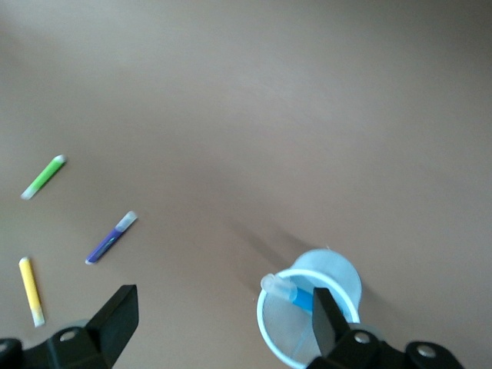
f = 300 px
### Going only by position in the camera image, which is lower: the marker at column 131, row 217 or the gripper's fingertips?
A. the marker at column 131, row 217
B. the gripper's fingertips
B

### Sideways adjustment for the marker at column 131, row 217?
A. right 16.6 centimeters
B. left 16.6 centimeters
B

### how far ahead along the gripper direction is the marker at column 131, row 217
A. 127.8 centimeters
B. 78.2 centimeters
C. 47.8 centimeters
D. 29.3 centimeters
D

